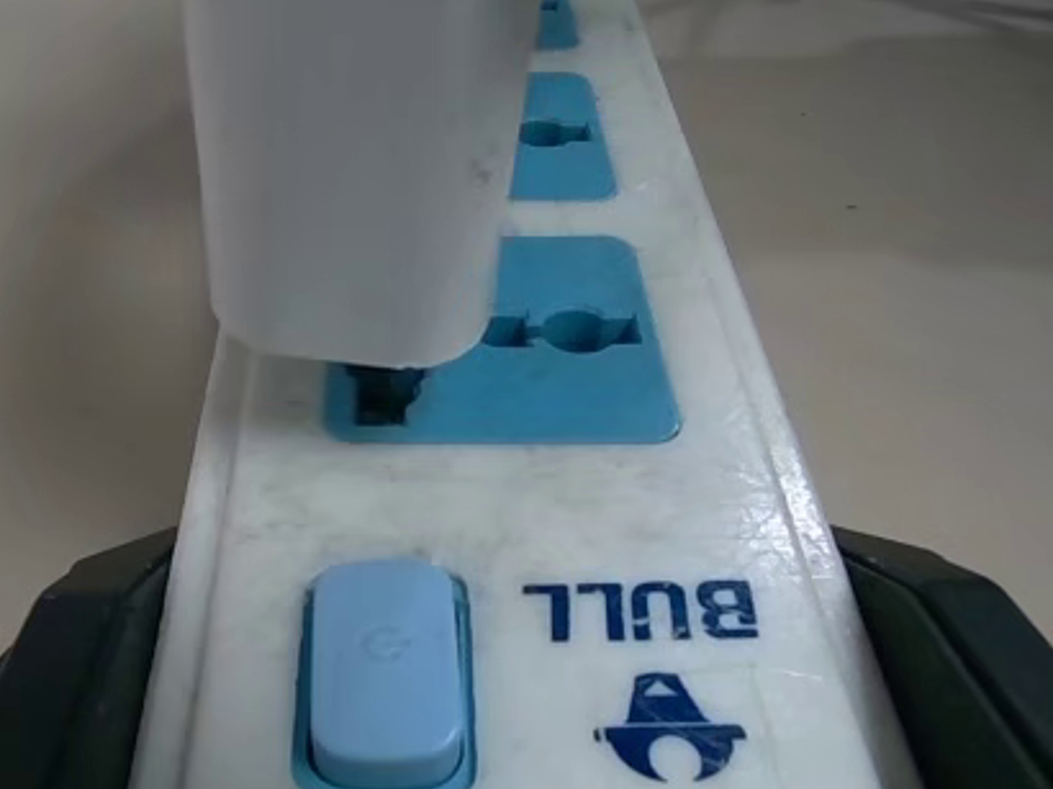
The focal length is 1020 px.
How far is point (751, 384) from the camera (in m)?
0.097
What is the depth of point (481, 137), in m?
0.069
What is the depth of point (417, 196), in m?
0.071
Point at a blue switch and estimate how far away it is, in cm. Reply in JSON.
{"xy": [381, 738], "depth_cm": 6.9}
